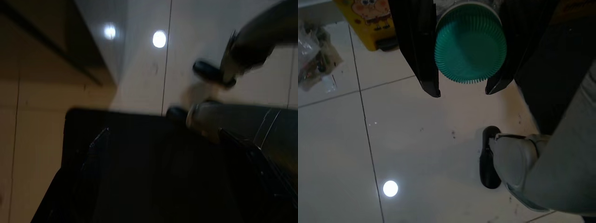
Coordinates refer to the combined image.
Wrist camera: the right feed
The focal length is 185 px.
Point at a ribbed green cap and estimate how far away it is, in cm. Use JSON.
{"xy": [470, 44], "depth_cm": 6.7}
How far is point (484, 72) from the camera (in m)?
0.074
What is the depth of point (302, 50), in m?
0.578
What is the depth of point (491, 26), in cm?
6.5
